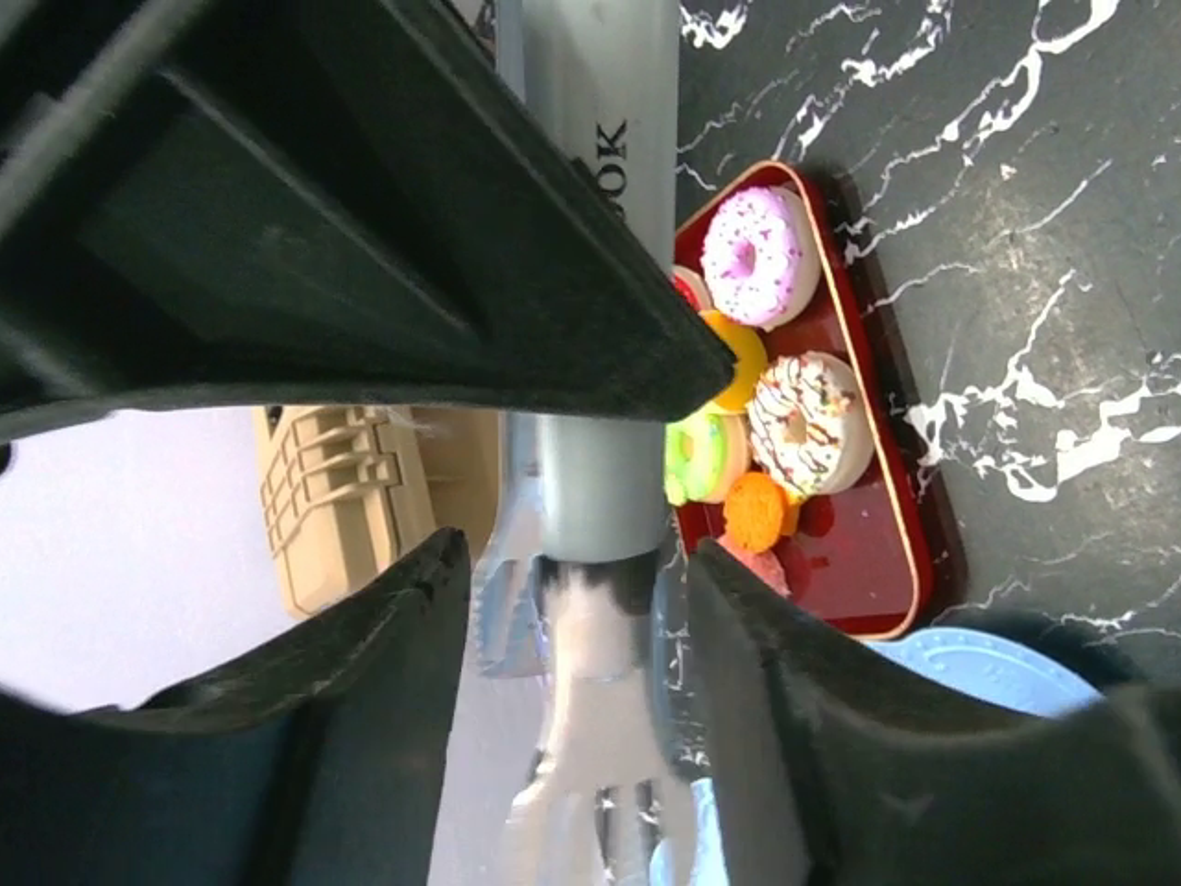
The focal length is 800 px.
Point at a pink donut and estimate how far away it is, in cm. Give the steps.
Position in the image: (761, 250)
Edge pixels: (737, 192), (781, 323)
Apparent size = sqrt((781 - 737)^2 + (323 - 192)^2) = 138 px
True size: about 6.8 cm
Distance = focal length * true size / apparent size = 800 * 6.8 / 138 = 39.4 cm
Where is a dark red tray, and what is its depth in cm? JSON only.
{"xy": [853, 554], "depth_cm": 40.1}
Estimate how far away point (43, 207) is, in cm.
8.7
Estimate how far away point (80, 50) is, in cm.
8.6
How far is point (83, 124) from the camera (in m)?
0.081
